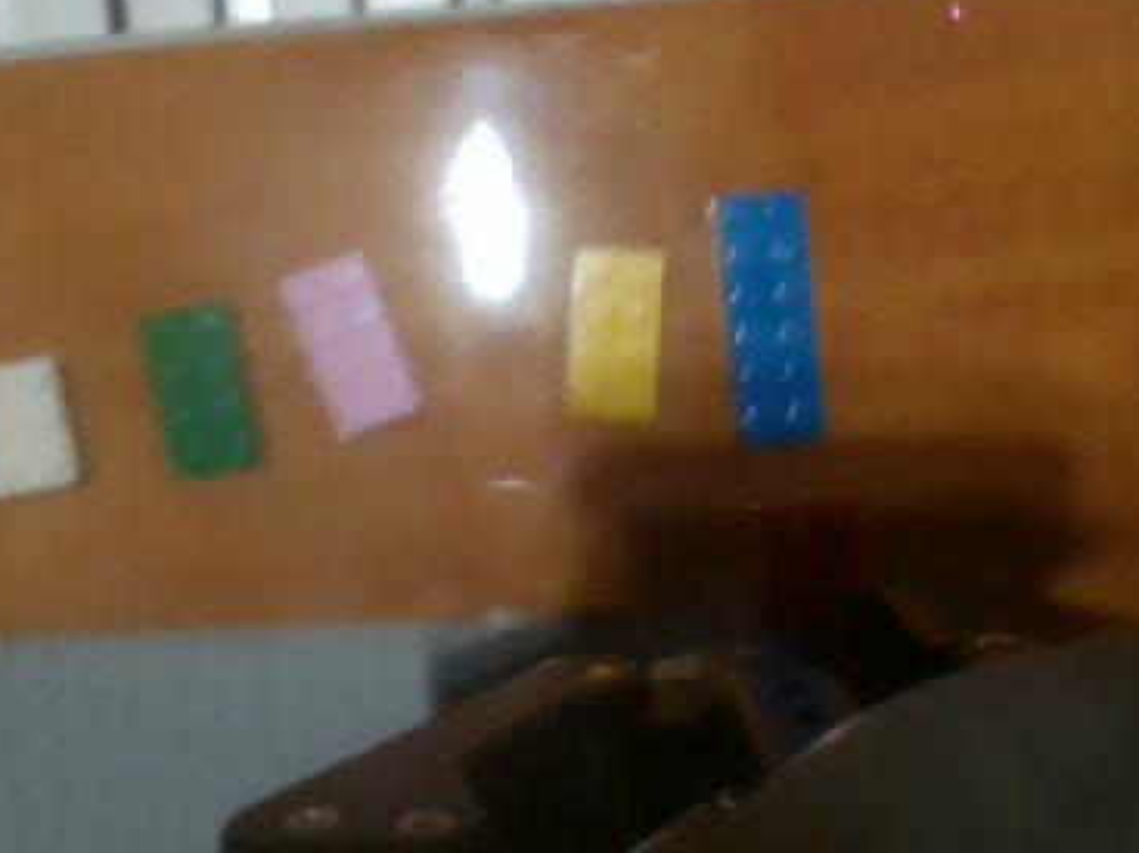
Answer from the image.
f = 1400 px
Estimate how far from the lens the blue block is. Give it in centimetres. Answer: Roughly 26.3 centimetres
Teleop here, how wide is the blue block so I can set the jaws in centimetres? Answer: Roughly 1.6 centimetres
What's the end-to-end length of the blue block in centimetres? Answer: Roughly 4.7 centimetres
